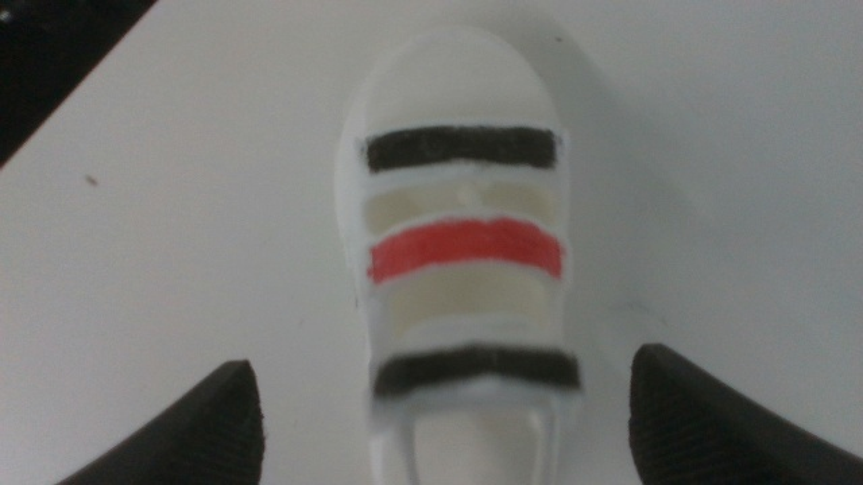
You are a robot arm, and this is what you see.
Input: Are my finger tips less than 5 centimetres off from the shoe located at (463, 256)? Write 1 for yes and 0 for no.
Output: 1
